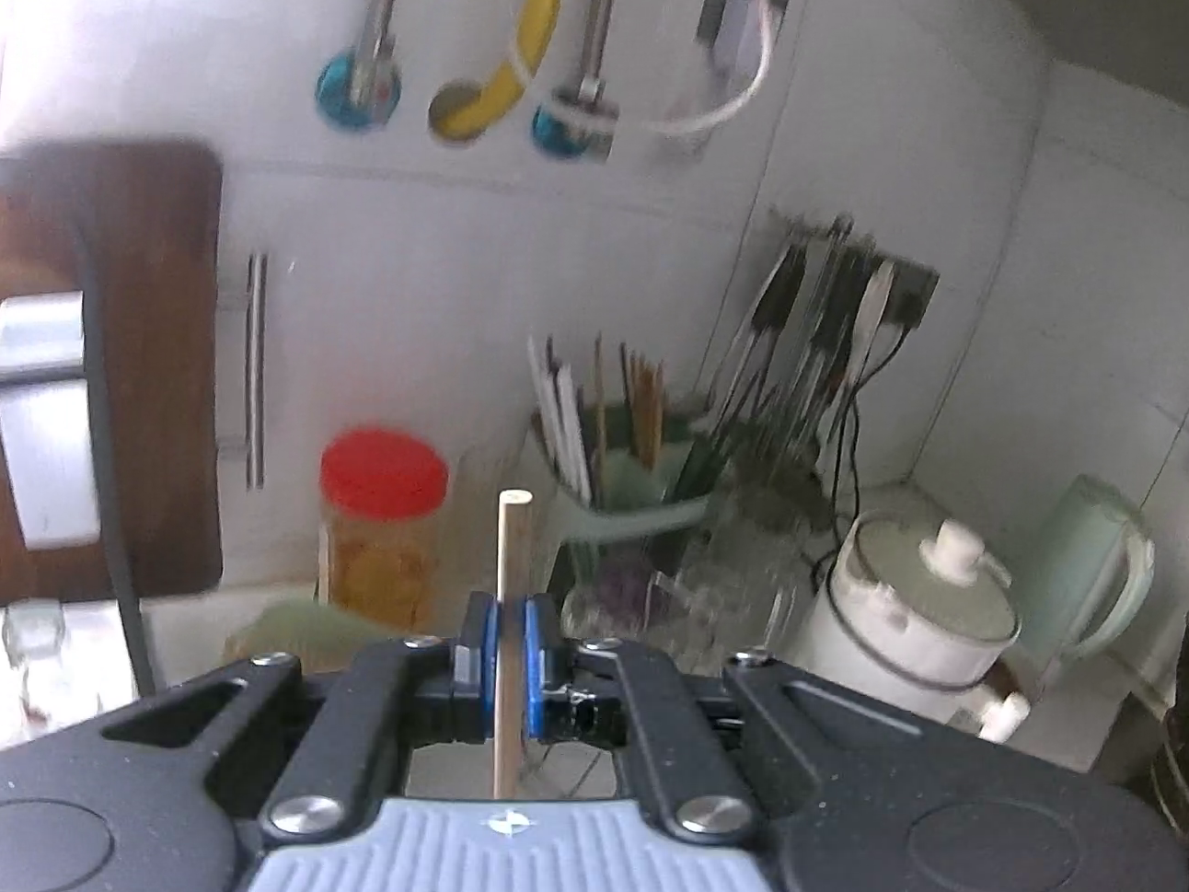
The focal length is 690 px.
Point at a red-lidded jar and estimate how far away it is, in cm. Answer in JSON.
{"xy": [383, 483], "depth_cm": 46.9}
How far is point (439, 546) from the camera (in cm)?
53.1
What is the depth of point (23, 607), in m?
0.370
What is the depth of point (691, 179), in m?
0.554
